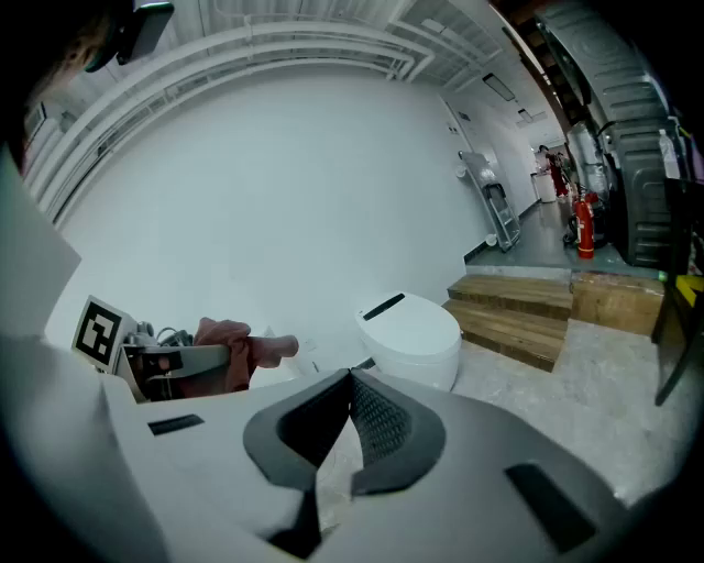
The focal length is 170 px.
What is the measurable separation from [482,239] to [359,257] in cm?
155.4

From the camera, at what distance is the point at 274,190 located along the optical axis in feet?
2.920

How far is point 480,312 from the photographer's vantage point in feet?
3.510

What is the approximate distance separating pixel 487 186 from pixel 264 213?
2.001 metres

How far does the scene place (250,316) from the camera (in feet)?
2.949

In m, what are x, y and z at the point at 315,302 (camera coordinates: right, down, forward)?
(-0.238, 0.113, 1.030)

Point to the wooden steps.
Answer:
(528, 313)

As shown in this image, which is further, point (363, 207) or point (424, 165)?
point (424, 165)

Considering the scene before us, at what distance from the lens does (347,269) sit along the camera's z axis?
1.087 meters

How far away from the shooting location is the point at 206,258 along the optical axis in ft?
2.579

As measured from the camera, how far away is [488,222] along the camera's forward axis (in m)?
1.628

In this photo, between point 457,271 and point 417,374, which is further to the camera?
point 457,271

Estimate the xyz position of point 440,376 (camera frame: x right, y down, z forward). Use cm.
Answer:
(37.6, 39.3, 61.1)

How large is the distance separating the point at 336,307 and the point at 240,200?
2.968ft

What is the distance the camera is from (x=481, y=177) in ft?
4.175

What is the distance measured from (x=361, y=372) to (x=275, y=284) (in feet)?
3.159

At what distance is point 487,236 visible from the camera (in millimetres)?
1442

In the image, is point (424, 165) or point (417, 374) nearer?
point (417, 374)
